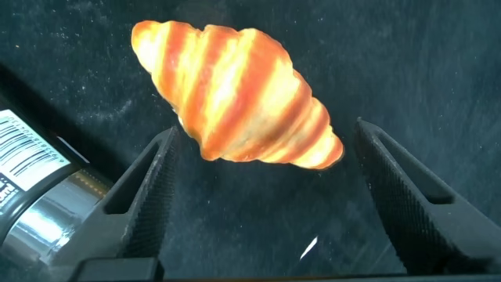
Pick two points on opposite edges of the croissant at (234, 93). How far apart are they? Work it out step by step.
Real size ≈ 7.4 cm
Edges: (183, 128), (289, 57)
Apparent size = √((289 − 183)² + (128 − 57)²) = 128 px
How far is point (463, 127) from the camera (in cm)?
26.7
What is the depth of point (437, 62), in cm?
25.2
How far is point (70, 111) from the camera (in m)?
0.141
